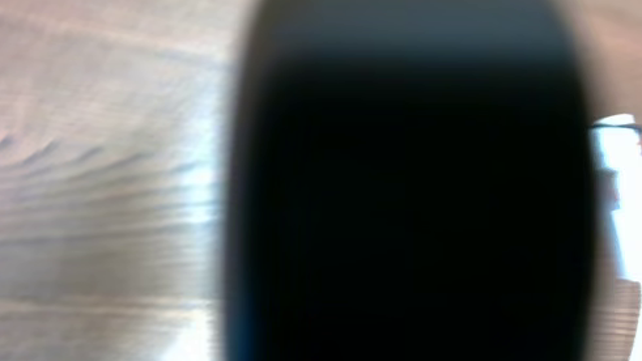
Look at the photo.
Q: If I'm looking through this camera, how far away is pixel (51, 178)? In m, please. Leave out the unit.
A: 0.330
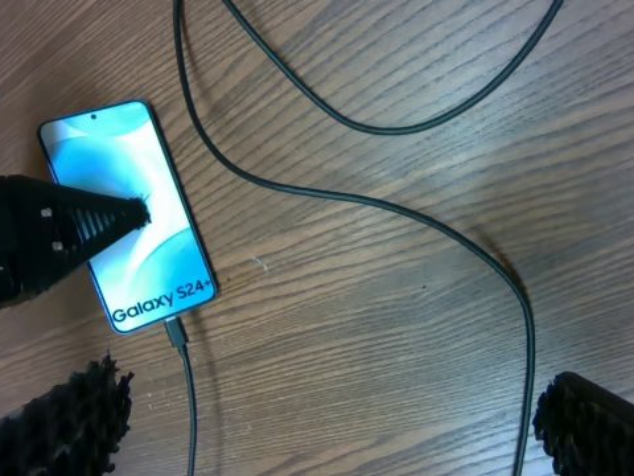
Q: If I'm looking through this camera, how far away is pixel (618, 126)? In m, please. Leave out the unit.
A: 0.216
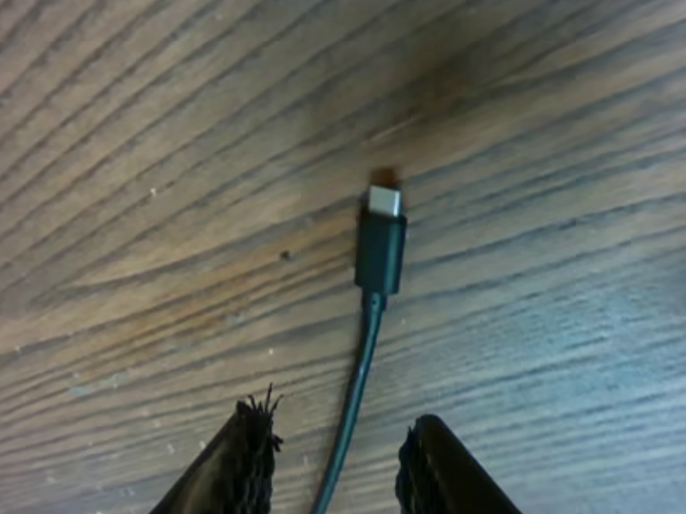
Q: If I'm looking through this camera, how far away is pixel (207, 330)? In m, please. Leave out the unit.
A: 0.168
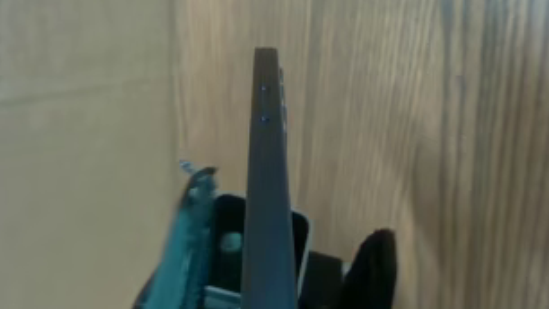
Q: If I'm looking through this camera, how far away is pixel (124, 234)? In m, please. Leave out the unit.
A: 0.541
